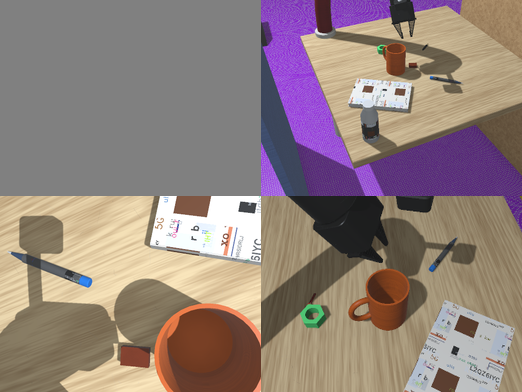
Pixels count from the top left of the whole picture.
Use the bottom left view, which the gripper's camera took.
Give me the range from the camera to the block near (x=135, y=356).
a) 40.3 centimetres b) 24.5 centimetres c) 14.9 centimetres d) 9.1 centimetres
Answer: b
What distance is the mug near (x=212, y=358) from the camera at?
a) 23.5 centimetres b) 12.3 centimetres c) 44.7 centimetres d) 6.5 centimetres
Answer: a
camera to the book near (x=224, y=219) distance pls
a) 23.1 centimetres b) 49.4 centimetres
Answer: a
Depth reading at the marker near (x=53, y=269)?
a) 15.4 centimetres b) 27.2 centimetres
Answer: b
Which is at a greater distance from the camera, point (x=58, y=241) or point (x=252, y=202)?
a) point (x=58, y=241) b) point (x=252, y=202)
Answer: a
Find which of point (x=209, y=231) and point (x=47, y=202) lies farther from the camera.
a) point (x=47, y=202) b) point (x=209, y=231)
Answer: a
